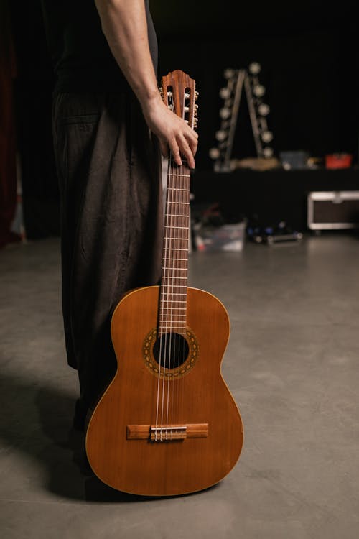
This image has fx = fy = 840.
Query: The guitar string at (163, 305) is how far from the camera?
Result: 195.8 centimetres
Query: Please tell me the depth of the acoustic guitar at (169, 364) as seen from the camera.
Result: 199.9 centimetres
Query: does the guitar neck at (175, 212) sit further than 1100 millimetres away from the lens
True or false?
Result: True
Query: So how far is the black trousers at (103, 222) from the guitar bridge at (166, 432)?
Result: 52.5 centimetres
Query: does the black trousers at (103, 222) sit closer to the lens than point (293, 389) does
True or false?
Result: True
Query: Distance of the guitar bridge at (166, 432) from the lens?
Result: 198.2 centimetres
